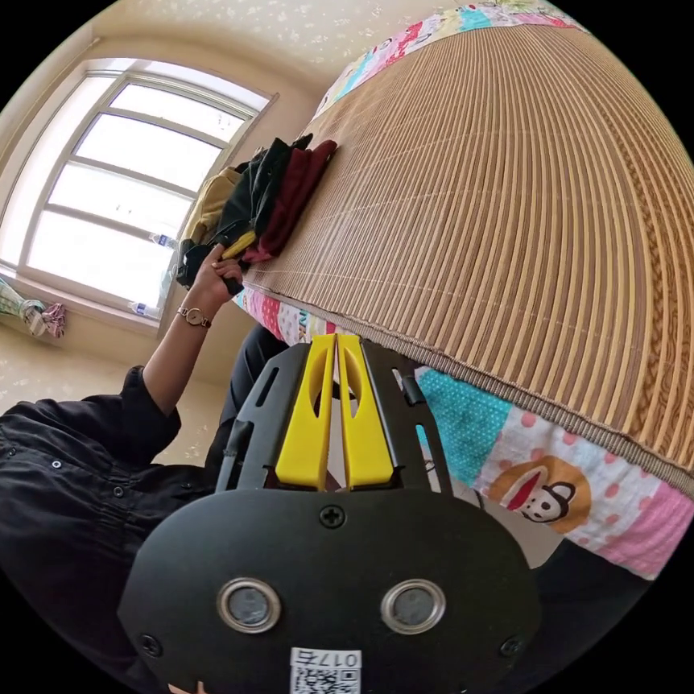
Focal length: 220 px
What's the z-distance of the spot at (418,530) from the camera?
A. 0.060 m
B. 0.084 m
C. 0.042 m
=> C.
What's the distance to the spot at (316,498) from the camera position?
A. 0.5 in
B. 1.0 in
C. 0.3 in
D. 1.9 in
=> D.
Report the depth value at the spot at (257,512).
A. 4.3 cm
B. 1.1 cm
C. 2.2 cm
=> A.
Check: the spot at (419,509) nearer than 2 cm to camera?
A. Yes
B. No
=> B.
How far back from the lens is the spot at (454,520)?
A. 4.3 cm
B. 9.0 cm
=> A.
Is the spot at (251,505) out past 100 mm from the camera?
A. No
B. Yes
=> A.
